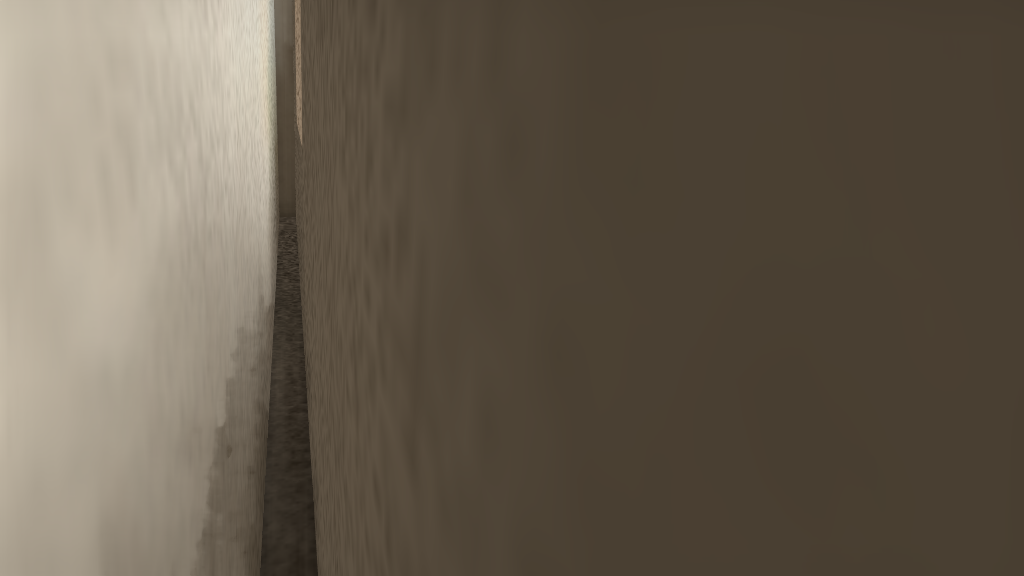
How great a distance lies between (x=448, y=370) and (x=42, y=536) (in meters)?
0.241

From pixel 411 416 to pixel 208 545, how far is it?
0.741 m

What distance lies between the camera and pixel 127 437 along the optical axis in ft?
1.603

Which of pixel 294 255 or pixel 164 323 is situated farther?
pixel 294 255

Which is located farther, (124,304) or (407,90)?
(124,304)

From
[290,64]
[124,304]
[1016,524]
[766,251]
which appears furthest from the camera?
[290,64]

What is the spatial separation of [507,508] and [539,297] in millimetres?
84

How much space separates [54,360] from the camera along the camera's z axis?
0.342 m

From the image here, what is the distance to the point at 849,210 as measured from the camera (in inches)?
3.22

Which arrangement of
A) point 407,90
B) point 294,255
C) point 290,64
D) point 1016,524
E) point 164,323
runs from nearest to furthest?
point 1016,524
point 407,90
point 164,323
point 294,255
point 290,64

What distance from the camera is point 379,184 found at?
1.666ft

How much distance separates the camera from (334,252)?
104.7 cm

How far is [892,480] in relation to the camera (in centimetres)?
7.7

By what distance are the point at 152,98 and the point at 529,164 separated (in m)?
0.575

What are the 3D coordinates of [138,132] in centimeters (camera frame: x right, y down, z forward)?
(-34.1, -14.2, 54.5)

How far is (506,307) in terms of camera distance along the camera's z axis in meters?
0.213

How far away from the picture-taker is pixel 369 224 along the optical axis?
577mm

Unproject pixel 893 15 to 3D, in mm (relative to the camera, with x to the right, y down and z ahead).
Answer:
(48, -34, 75)

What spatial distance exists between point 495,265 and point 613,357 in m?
0.090

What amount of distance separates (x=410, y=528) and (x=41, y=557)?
0.202 m

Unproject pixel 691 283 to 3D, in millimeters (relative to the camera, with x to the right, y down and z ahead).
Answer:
(34, -1, 114)

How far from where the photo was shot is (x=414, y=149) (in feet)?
1.193

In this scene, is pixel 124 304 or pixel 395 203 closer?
pixel 395 203
